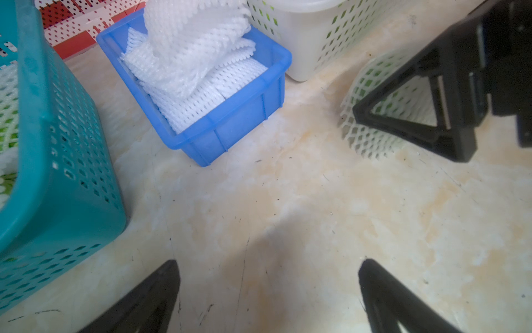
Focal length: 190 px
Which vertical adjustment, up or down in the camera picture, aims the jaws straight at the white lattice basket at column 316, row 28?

up

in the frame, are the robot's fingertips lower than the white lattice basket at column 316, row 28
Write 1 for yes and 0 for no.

1

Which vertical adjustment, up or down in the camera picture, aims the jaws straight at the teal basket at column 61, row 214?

up

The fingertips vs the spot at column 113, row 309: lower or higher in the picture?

higher

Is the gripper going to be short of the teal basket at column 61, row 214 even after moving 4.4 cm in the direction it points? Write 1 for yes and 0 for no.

0

